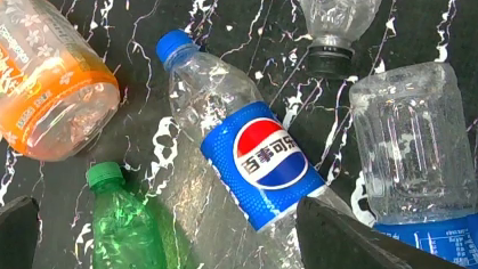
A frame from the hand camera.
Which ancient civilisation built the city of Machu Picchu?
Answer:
Machu Picchu was built by the Inca civilisation.
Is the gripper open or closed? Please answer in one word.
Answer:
Open
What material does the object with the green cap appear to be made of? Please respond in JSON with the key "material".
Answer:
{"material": "plastic"}
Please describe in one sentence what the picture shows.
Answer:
The picture shows several plastic bottles, including an orange one, a green one and one with a Pepsi label, lying on a black surface with white marbling, with dark gripper fingers at the lower edge.
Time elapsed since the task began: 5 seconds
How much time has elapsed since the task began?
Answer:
5 seconds
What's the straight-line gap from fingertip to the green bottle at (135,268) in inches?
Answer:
That's about 8.1 inches.
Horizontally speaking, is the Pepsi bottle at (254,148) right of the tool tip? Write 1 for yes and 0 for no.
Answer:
1
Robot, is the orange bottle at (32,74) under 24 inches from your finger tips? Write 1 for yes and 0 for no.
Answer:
1
